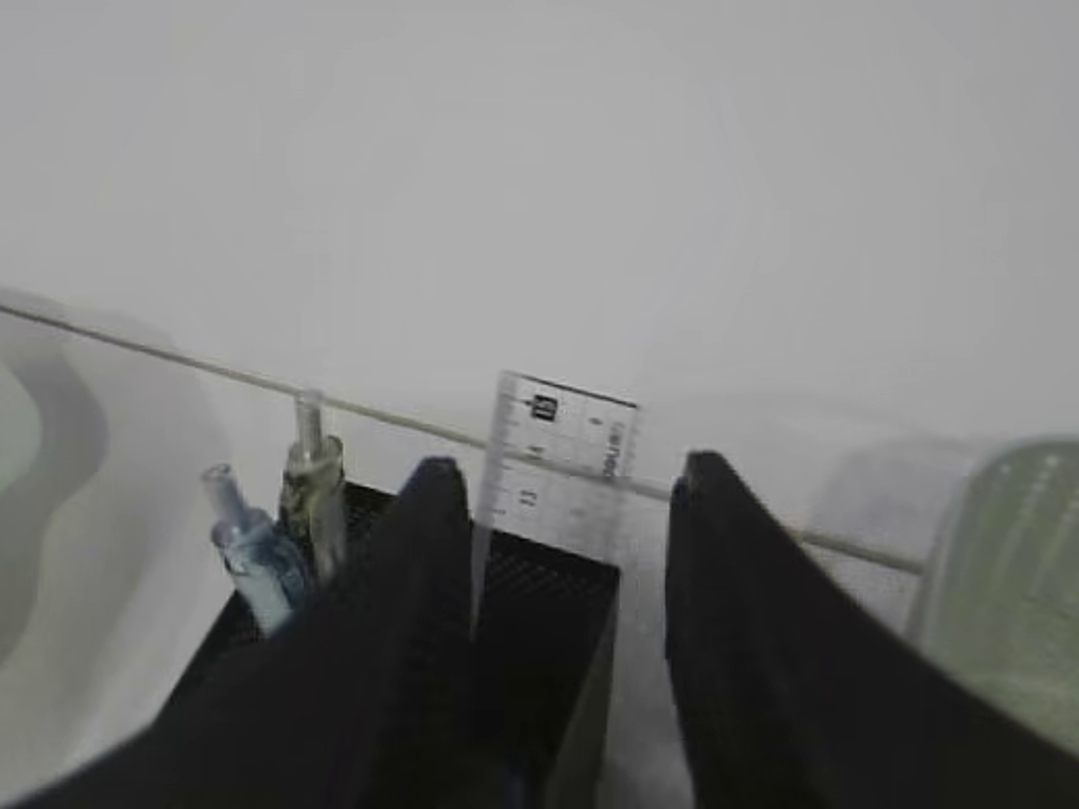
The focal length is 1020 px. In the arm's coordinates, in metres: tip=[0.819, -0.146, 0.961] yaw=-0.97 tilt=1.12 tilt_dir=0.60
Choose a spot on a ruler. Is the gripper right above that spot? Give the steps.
Ruler: at (562, 460)
Spot straight below the gripper: (560, 711)
Offset right in the picture: about 0.001 m
Offset up in the picture: about 0.040 m
Picture right, in the arm's axes = (cos(yaw), sin(yaw)) = (cos(-0.97), sin(-0.97)) = (0.565, -0.825)
Picture up, in the arm's axes = (-sin(yaw), cos(yaw)) = (0.825, 0.565)
Move = offset right * picture right + offset up * picture up = 0.001 * (0.565, -0.825) + 0.040 * (0.825, 0.565) = (0.034, 0.022) m
Target = tip + move = (0.819, -0.146) + (0.034, 0.022) = (0.853, -0.124) m
Length of the move = sqrt(0.034^2 + 0.022^2) = 0.040 m
Lined up (within 0.02 m)? 0.040 >= 0.02, so no
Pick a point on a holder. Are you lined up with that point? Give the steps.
Holder: at (549, 641)
Spot straight below the gripper: (560, 711)
Offset right in the picture: about -0.002 m
Offset up in the picture: about 0.013 m
Picture right, in the arm's axes = (cos(yaw), sin(yaw)) = (cos(-0.97), sin(-0.97)) = (0.565, -0.825)
Picture up, in the arm's axes = (-sin(yaw), cos(yaw)) = (0.825, 0.565)
Move = offset right * picture right + offset up * picture up = -0.002 * (0.565, -0.825) + 0.013 * (0.825, 0.565) = (0.010, 0.009) m
Target = tip + move = (0.819, -0.146) + (0.010, 0.009) = (0.829, -0.137) m
Length of the move = sqrt(0.010^2 + 0.009^2) = 0.013 m
Lined up (within 0.02 m)? 0.013 < 0.02, so yes
